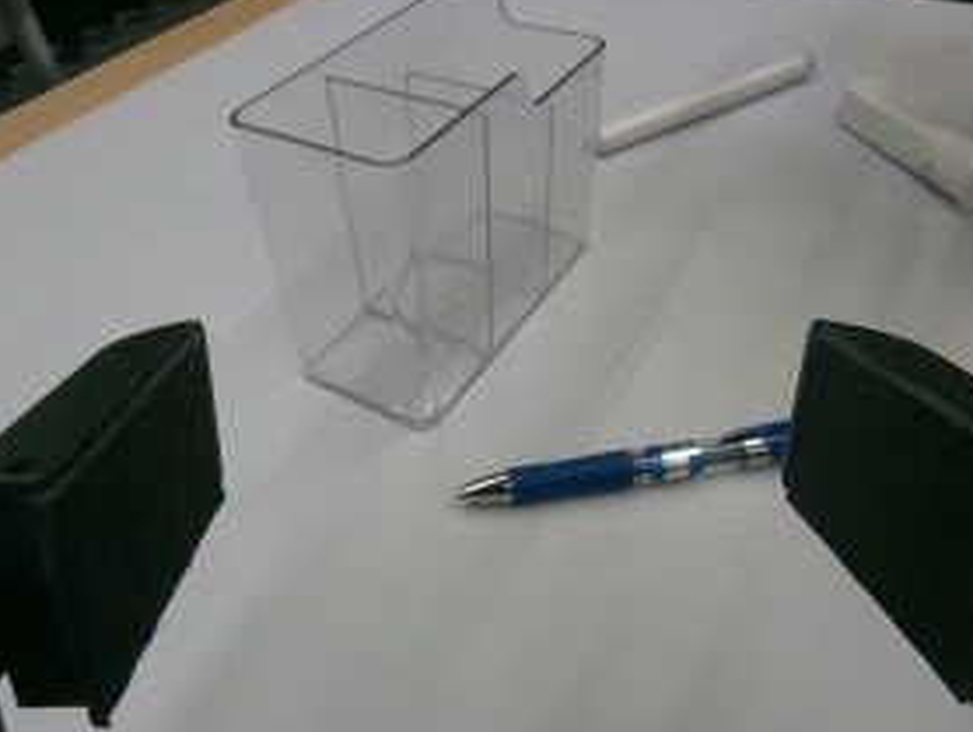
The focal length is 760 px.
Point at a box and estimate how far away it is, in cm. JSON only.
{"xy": [428, 204], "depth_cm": 20.6}
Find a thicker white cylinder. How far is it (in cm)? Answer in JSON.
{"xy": [925, 141], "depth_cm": 33.2}
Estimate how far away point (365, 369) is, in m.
0.257
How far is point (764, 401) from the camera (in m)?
0.260
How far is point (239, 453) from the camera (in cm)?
26.0
